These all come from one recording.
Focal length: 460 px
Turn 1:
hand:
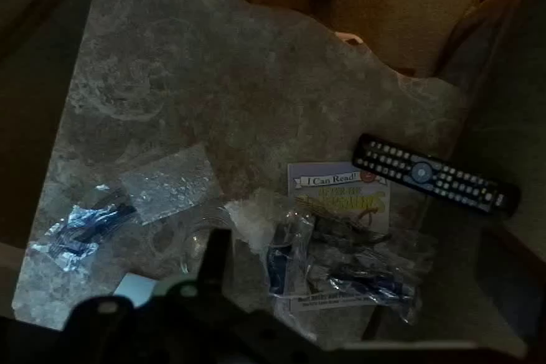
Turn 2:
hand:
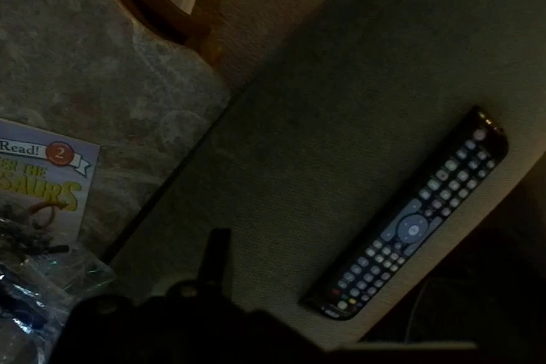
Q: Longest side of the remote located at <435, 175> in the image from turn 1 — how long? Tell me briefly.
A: Estimated 216 mm.
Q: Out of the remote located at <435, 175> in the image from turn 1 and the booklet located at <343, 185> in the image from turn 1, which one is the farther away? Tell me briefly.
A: It's the booklet.
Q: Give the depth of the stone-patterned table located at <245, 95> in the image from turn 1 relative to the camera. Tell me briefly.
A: 642 mm from the camera.
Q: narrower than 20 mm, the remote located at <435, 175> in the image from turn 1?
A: No
